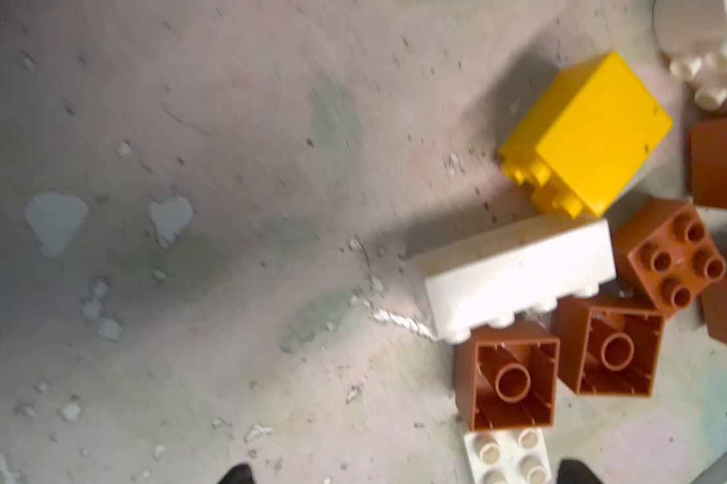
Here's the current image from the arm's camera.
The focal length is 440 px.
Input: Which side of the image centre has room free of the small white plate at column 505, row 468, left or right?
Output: left
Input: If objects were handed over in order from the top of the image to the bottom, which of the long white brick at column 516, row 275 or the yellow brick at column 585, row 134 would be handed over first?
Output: the yellow brick
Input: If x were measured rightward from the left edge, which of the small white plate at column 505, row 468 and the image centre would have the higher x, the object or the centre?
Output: the object
